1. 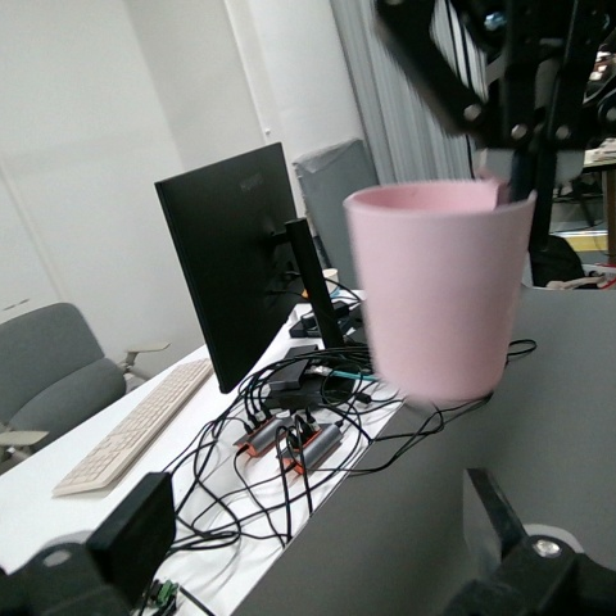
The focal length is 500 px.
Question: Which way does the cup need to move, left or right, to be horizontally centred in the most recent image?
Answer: left

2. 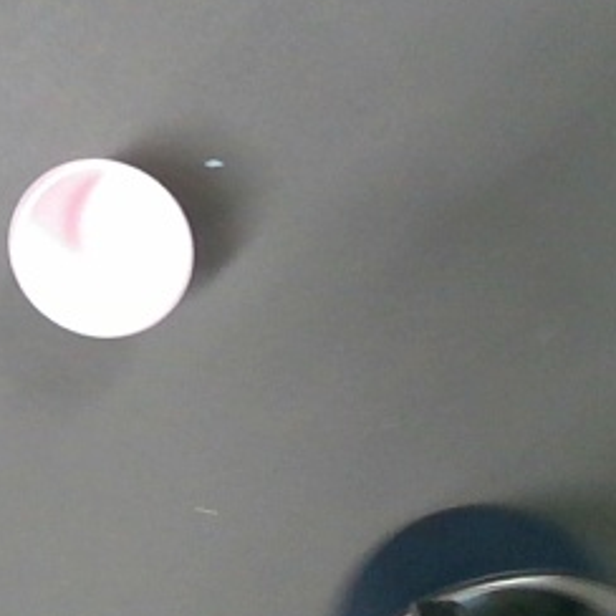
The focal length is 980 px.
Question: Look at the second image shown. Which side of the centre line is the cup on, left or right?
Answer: left

